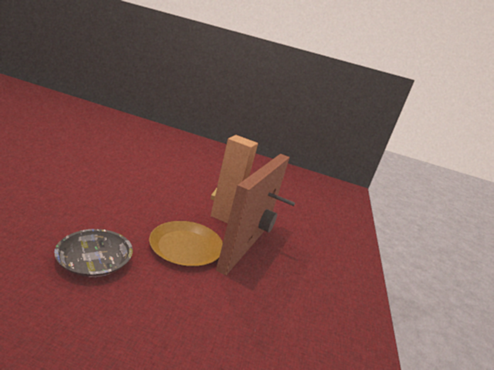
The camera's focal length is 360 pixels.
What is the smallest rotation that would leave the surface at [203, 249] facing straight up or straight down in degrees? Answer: 0
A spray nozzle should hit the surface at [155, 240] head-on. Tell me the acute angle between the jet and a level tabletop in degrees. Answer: 57
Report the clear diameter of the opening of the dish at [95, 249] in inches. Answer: 4
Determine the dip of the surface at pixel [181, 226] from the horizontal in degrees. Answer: 34
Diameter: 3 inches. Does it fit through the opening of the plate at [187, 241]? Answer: yes
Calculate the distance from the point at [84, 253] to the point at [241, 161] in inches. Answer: 13
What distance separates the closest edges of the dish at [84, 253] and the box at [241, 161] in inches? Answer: 8
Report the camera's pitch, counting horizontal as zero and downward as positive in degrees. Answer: 25
